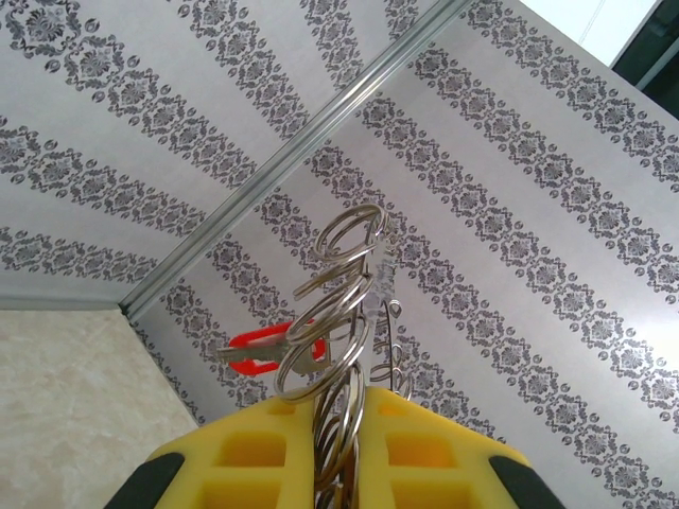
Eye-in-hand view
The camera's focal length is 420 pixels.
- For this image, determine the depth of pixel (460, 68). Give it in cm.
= 77.0
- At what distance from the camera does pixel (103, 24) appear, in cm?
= 41.3
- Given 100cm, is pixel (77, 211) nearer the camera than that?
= yes
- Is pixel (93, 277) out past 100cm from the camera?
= no
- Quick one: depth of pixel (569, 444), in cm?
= 65.5
